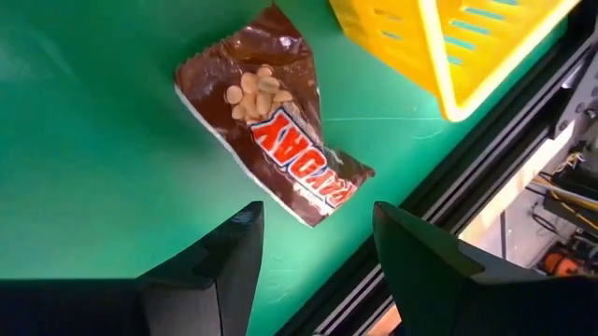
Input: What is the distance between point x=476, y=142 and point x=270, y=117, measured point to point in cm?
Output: approximately 17.3 cm
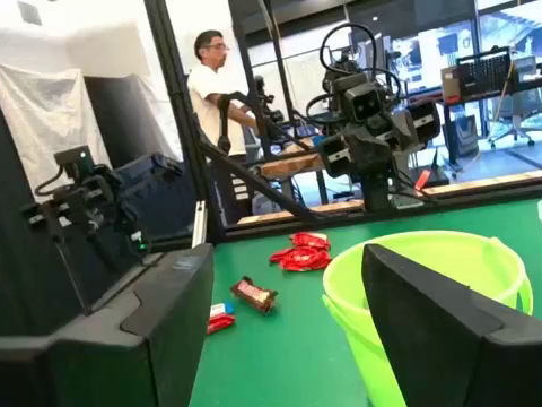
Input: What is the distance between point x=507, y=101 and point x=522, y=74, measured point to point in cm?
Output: approximately 28.5 cm
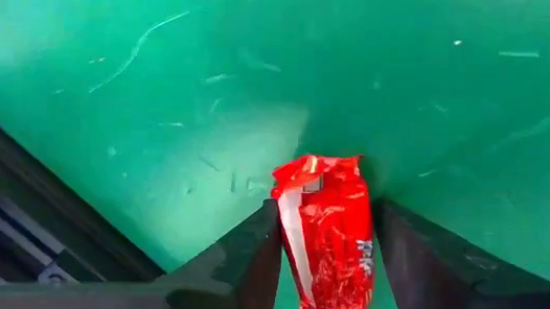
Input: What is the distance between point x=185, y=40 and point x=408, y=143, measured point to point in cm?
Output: approximately 7.2 cm
